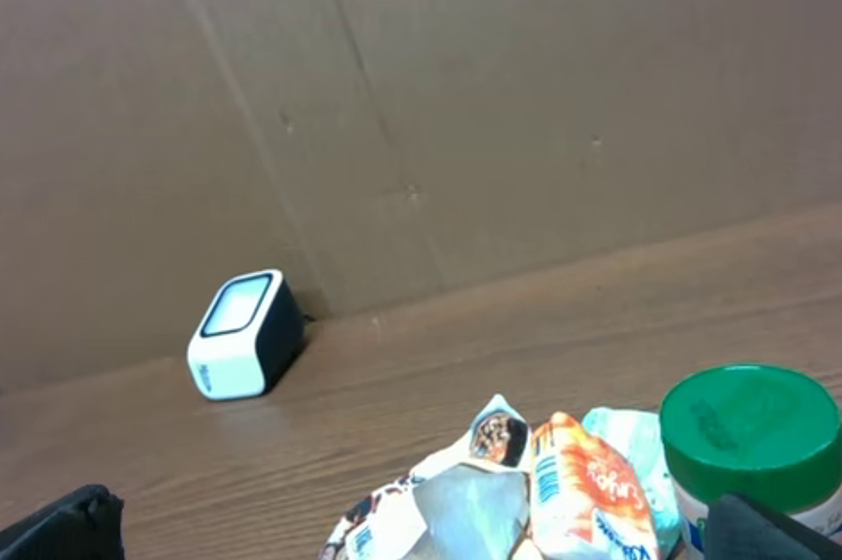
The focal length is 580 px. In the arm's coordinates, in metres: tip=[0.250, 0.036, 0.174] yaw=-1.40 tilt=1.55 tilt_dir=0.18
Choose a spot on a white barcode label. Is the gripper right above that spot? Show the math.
White barcode label: pixel (546, 467)
Going straight down, the gripper lands: below the picture
Offset right in the picture ≈ 0.015 m
Offset up in the picture ≈ 0.136 m
Picture right, in the arm's axes = (cos(yaw), sin(yaw)) = (cos(-1.40), sin(-1.40)) = (0.170, -0.985)
Picture up, in the arm's axes = (-sin(yaw), cos(yaw)) = (0.985, 0.170)
Move = offset right * picture right + offset up * picture up = 0.015 * (0.170, -0.985) + 0.136 * (0.985, 0.170) = (0.137, 0.008) m
Goal = tip + move = (0.250, 0.036) + (0.137, 0.008) = (0.387, 0.044) m
Distance to move = sqrt(0.137^2 + 0.008^2) = 0.137 m
Lined up (within 0.02 m)? 0.137 >= 0.02, so no
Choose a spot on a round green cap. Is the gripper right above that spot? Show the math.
Round green cap: pixel (749, 415)
Going straight down, the gripper lands: below the picture
Offset right in the picture ≈ 0.100 m
Offset up in the picture ≈ 0.120 m
Picture right, in the arm's axes = (cos(yaw), sin(yaw)) = (cos(-1.40), sin(-1.40)) = (0.170, -0.985)
Picture up, in the arm's axes = (-sin(yaw), cos(yaw)) = (0.985, 0.170)
Move = offset right * picture right + offset up * picture up = 0.100 * (0.170, -0.985) + 0.120 * (0.985, 0.170) = (0.135, -0.078) m
Goal = tip + move = (0.250, 0.036) + (0.135, -0.078) = (0.385, -0.042) m
Distance to move = sqrt(0.135^2 + (-0.078)^2) = 0.156 m
Lined up (within 0.02 m)? 0.156 >= 0.02, so no
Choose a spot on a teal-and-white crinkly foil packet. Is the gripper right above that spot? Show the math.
Teal-and-white crinkly foil packet: pixel (625, 429)
Going straight down, the gripper lands: below the picture
Offset right in the picture ≈ 0.061 m
Offset up in the picture ≈ 0.187 m
Picture right, in the arm's axes = (cos(yaw), sin(yaw)) = (cos(-1.40), sin(-1.40)) = (0.170, -0.985)
Picture up, in the arm's axes = (-sin(yaw), cos(yaw)) = (0.985, 0.170)
Move = offset right * picture right + offset up * picture up = 0.061 * (0.170, -0.985) + 0.187 * (0.985, 0.170) = (0.195, -0.028) m
Goal = tip + move = (0.250, 0.036) + (0.195, -0.028) = (0.445, 0.008) m
Distance to move = sqrt(0.195^2 + (-0.028)^2) = 0.197 m
Lined up (within 0.02 m)? 0.197 >= 0.02, so no
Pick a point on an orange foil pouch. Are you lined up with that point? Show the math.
Orange foil pouch: pixel (595, 532)
Going straight down, the gripper lands: below the picture
Offset right in the picture ≈ 0.027 m
Offset up in the picture ≈ 0.105 m
Picture right, in the arm's axes = (cos(yaw), sin(yaw)) = (cos(-1.40), sin(-1.40)) = (0.170, -0.985)
Picture up, in the arm's axes = (-sin(yaw), cos(yaw)) = (0.985, 0.170)
Move = offset right * picture right + offset up * picture up = 0.027 * (0.170, -0.985) + 0.105 * (0.985, 0.170) = (0.108, -0.009) m
Goal = tip + move = (0.250, 0.036) + (0.108, -0.009) = (0.358, 0.027) m
Distance to move = sqrt(0.108^2 + (-0.009)^2) = 0.108 m
Lined up (within 0.02 m)? 0.108 >= 0.02, so no
